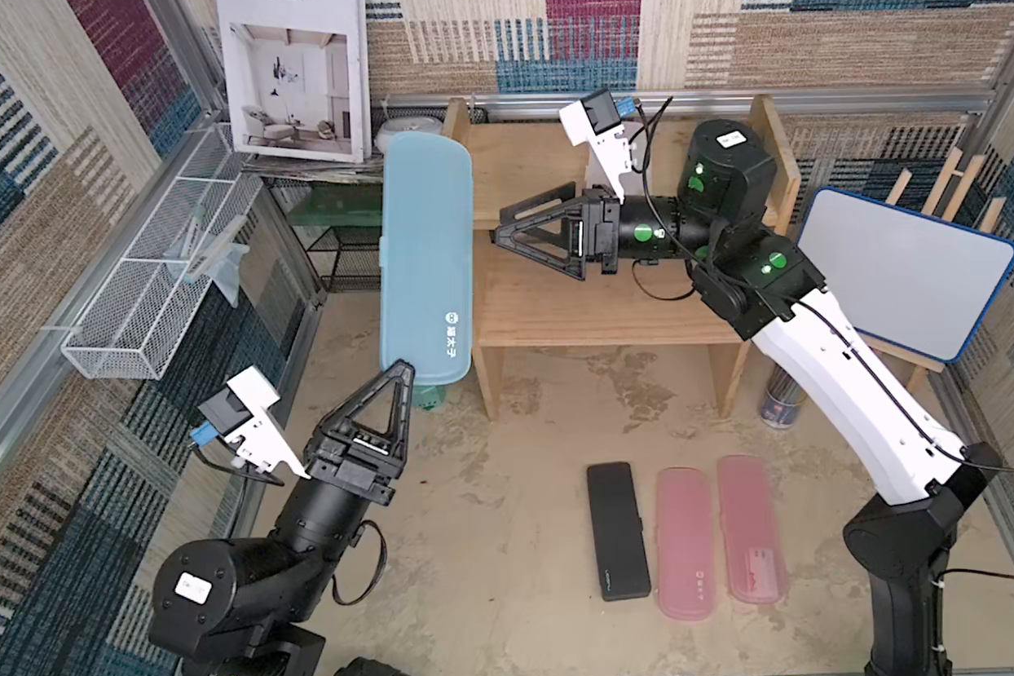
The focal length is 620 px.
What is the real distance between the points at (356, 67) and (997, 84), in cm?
93.7
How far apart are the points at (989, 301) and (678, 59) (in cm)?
59.1
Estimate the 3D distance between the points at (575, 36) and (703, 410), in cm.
61.6
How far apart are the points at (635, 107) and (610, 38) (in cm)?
45.1
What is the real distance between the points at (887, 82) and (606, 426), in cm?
70.1
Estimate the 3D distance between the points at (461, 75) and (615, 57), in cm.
23.4
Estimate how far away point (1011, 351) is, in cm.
97.3
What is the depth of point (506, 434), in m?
1.023
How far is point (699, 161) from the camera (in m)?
0.480
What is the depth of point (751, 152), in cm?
48.4
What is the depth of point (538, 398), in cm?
106.1
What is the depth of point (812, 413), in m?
0.530
